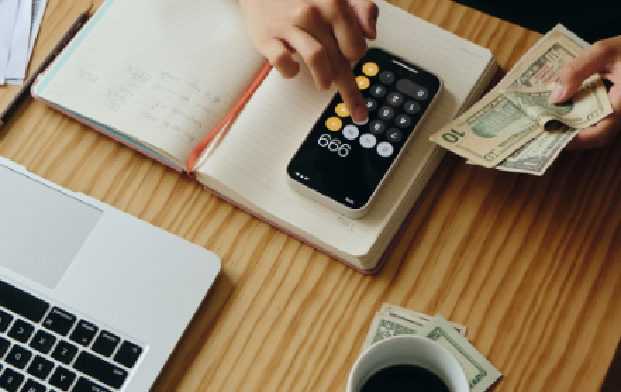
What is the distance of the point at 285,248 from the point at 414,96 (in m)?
0.19

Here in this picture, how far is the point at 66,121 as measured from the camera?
70 cm

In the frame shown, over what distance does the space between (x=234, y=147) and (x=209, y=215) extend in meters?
0.07

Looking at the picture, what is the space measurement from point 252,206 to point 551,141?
0.89 feet

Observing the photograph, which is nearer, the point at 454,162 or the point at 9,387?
the point at 9,387

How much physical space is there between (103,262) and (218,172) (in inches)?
5.3

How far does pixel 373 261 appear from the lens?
2.06 feet

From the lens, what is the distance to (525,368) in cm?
60

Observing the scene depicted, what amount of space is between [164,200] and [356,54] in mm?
233

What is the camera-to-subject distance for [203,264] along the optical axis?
63 cm

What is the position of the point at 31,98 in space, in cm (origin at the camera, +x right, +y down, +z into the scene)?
(-29, -10, 70)

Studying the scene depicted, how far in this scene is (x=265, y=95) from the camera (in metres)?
0.68

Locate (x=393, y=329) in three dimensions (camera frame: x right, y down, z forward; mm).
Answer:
(71, 115, 614)

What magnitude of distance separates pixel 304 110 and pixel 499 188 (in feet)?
0.65

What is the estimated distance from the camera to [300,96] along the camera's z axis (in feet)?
2.23

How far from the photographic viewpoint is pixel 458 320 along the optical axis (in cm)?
62

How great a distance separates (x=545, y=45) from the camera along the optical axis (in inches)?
27.2

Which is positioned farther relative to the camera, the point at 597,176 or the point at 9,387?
the point at 597,176

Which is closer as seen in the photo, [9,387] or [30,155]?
[9,387]

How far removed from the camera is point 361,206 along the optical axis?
617mm

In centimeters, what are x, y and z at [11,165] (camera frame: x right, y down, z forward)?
(-29, -3, 65)
